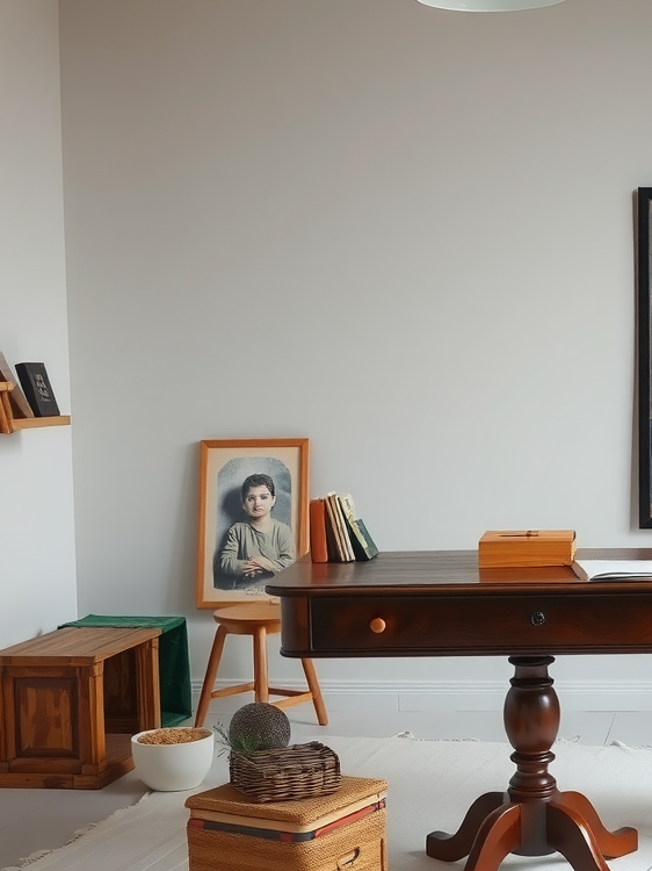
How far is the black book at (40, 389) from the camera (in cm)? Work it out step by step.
Edge pixels: (28, 362), (46, 416)
True span ~ 21.8 cm
Apparent span = sqrt((46 - 28)**2 + (416 - 362)**2) = 57 px
Focal length ~ 1320 px
Depth = focal length * true span / apparent span = 1320 * 21.8 / 57 = 504.8 cm
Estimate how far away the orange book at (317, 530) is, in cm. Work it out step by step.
Edge pixels: (316, 498), (319, 563)
True span ~ 16.6 cm
Apparent span = sqrt((319 - 316)**2 + (563 - 498)**2) = 65 px
Depth = focal length * true span / apparent span = 1320 * 16.6 / 65 = 337.1 cm
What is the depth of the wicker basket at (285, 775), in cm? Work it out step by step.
Edge pixels: (230, 780), (340, 766)
True span ~ 25.1 cm
Apparent span = sqrt((340 - 230)**2 + (780 - 766)**2) = 111 px
Depth = focal length * true span / apparent span = 1320 * 25.1 / 111 = 298.5 cm
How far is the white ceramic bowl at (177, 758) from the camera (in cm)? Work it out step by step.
Edge pixels: (131, 750), (213, 750)
True span ~ 26.6 cm
Apparent span = 213 - 131 = 82 px
Depth = focal length * true span / apparent span = 1320 * 26.6 / 82 = 428.2 cm
